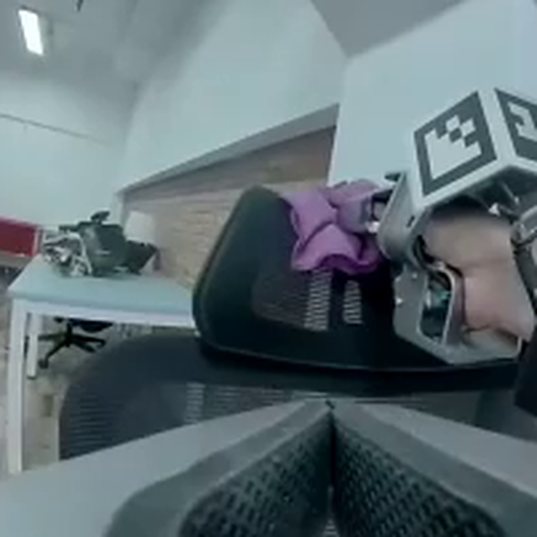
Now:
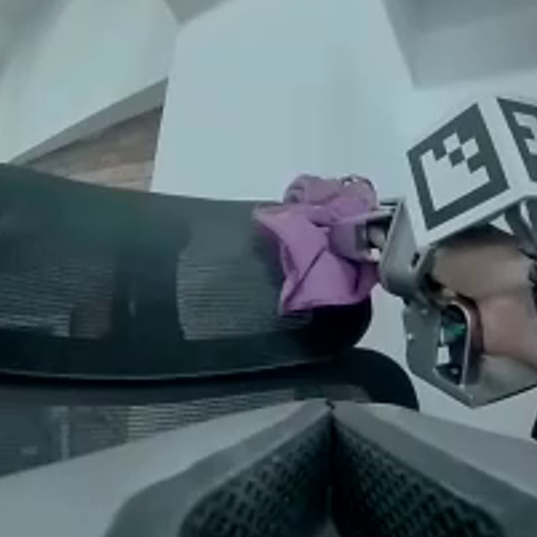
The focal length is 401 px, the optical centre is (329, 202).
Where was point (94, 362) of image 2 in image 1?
[339, 361]
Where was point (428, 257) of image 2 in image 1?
moved
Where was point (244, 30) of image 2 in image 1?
[421, 67]
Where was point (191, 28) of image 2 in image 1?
[360, 61]
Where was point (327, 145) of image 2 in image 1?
hidden
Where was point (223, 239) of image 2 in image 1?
hidden
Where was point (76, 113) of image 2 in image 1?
[228, 135]
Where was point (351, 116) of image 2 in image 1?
hidden
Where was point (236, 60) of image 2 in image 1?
[414, 94]
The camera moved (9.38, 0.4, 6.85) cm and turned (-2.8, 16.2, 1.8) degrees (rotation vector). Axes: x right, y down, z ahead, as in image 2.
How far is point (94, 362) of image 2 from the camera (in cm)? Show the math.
Match in image 1: (339, 361)
Lens distortion: too large to triangulate
Depth by eye ≈ 26.9 cm
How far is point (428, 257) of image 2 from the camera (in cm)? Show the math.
Match in image 1: it moved, so can't triangulate
Depth by eye ≈ 23.0 cm
